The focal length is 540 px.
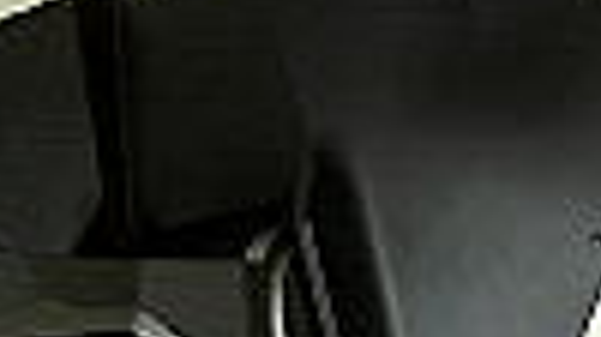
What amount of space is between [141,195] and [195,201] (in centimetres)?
5.5

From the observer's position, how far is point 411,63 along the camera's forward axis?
37.4 cm

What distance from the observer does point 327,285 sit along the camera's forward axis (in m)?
0.359

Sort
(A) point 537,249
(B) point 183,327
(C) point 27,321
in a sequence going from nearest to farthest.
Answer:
(C) point 27,321 → (B) point 183,327 → (A) point 537,249

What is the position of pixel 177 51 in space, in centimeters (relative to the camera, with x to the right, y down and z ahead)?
(-11.0, -10.7, 49.9)

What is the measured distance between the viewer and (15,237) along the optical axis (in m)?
0.522

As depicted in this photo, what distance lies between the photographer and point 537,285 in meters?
0.339

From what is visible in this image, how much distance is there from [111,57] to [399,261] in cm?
33.1

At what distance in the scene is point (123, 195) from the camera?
0.497 metres

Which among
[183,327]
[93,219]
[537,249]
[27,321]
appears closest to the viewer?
[27,321]

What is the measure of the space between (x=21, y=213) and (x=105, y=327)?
1.021 ft

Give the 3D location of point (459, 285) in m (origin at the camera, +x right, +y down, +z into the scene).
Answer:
(0.105, 0.077, 0.354)

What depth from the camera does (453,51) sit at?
364 mm

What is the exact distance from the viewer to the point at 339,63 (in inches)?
15.40

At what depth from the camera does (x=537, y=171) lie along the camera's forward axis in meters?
0.341

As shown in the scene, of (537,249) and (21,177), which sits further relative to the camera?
(21,177)

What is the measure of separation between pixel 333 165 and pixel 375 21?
0.354ft

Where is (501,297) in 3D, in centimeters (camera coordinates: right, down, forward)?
(13.1, 8.4, 34.6)

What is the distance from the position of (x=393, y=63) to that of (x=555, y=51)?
0.108 meters

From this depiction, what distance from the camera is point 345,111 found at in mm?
389

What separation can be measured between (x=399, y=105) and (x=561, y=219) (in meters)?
0.130

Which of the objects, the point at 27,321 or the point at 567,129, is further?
the point at 567,129
